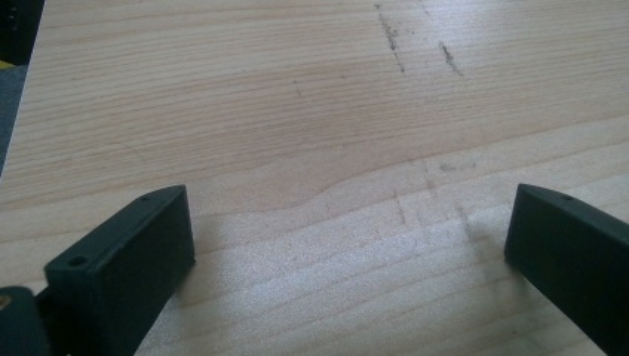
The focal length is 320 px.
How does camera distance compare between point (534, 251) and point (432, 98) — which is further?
point (432, 98)

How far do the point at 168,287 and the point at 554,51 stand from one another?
6.52 inches

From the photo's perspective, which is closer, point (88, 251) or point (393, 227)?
point (88, 251)

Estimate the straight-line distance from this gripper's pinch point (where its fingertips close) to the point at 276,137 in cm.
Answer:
3.2

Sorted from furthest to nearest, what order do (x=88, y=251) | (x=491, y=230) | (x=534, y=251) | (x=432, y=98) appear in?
(x=432, y=98) → (x=491, y=230) → (x=534, y=251) → (x=88, y=251)

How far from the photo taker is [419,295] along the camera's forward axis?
9.1cm

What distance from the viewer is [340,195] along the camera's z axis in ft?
0.35

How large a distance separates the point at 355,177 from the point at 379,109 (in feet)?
0.10

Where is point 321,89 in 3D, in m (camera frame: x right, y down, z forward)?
(0.002, -0.034, 0.125)

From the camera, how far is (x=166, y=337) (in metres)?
0.09

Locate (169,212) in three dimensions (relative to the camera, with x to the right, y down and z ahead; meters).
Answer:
(-0.034, 0.008, 0.074)

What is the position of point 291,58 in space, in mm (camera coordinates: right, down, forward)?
(-10, -49, 132)

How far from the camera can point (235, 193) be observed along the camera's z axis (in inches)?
4.18

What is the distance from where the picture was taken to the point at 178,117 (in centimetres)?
12.0

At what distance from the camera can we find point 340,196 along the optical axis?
0.345ft

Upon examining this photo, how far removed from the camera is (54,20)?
0.473 feet

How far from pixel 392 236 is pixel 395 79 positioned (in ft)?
0.21

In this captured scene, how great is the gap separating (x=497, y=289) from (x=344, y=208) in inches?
1.96

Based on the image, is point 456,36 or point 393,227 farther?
point 456,36

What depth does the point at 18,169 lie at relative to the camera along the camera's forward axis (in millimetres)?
111

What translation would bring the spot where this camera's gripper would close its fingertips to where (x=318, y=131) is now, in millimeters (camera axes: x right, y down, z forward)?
(-9, -24, 3)

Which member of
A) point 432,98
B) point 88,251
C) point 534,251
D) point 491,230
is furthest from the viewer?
point 432,98

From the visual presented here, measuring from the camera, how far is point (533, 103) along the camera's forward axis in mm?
121

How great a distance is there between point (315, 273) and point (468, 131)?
7.4 centimetres

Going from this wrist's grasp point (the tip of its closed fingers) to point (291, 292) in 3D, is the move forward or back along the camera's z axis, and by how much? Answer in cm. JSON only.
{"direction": "back", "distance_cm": 2.2}

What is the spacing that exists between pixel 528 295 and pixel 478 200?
0.099ft

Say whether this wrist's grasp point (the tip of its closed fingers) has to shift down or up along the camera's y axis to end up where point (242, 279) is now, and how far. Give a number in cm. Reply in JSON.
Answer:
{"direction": "down", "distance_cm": 2.2}
